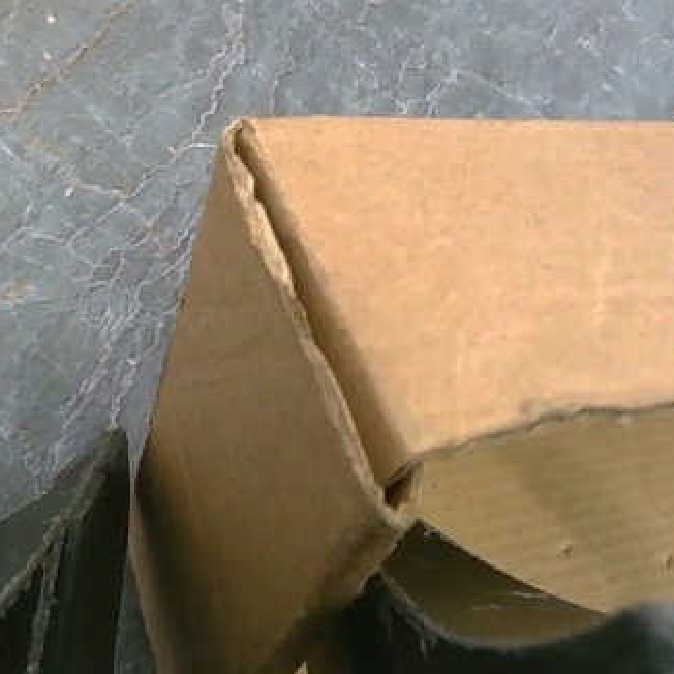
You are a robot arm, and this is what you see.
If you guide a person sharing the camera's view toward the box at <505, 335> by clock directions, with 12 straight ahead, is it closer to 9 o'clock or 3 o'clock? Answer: 3 o'clock
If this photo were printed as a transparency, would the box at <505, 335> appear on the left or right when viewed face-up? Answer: right
